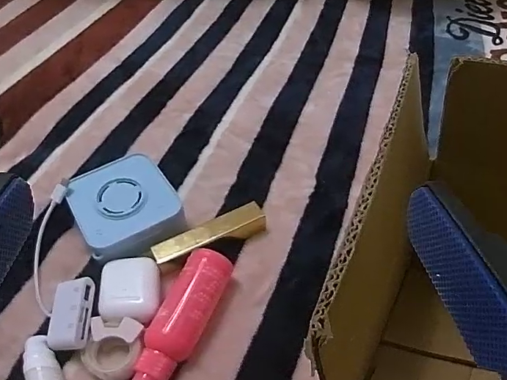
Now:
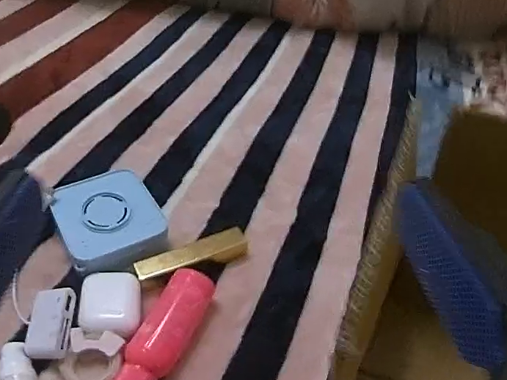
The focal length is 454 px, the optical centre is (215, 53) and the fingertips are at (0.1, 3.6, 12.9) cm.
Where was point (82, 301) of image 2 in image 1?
[101, 290]
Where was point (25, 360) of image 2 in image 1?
[47, 352]
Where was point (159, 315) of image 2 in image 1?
[176, 298]
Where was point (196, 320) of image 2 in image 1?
[214, 301]
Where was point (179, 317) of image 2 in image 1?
[196, 298]
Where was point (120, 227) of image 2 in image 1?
[135, 212]
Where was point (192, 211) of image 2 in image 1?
[208, 189]
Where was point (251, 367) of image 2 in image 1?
[272, 345]
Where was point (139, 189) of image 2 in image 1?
[152, 172]
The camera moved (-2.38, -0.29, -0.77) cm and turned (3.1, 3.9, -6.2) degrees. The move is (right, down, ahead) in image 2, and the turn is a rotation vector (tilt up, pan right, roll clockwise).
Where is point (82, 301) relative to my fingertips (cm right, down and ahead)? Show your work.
In image 1: (101, 290)
Lens distortion: large, but it mostly cancels out here
Corrected for the turn = (101, 290) rotated by (-3.1, -3.9, 6.2) degrees = (36, 312)
Disparity in x = 36 - 82 = -46 px
Pixels from centre = 36 - 215 = -179 px
Depth = (focal length * move right - pixels from centre * move ahead) / disparity = (454 * (-2.38) - (-179) * (-0.77)) / (-46) = (-1080.52 - 137.83) / (-46) = -1218.35 / (-46) = 26.5 cm
Right of the camera: about -9.0 cm
Down from the camera: about 16.9 cm
Offset = (right, down, depth) - fingertips = (-9.0, 16.9, 26.5) - (0.1, 3.6, 12.9) = (-9.1, 13.3, 13.6) cm
Between the fingers? no
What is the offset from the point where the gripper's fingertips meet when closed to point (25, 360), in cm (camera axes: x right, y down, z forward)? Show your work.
In image 1: (47, 352)
Lens distortion: large, but it mostly cancels out here
Corrected for the turn = (47, 352) rotated by (-3.1, -3.9, 6.2) degrees = (-32, 375)
Disparity in x = -32 - 25 = -57 px
Pixels from centre = -32 - 215 = -247 px
Depth = (focal length * move right - pixels from centre * move ahead) / disparity = (454 * (-2.38) - (-247) * (-0.77)) / (-57) = (-1080.52 - 190.19) / (-57) = -1270.71 / (-57) = 22.3 cm
Right of the camera: about -12.3 cm
Down from the camera: about 19.8 cm
Offset = (right, down, depth) - fingertips = (-12.3, 19.8, 22.3) - (0.1, 3.6, 12.9) = (-12.4, 16.2, 9.4) cm
Between the fingers? no
